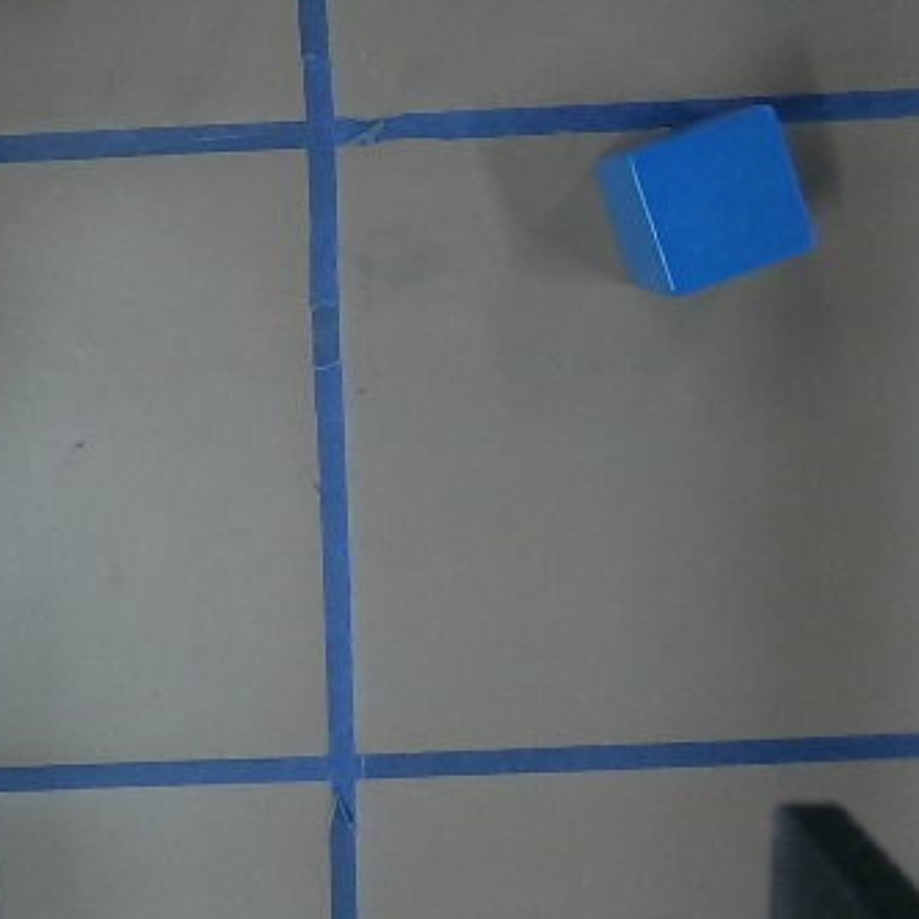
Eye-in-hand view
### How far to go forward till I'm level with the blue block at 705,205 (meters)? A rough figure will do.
Close to 0.26 m.

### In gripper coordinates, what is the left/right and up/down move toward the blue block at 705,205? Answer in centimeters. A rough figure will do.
Go 12 cm to the right and 9 cm up.

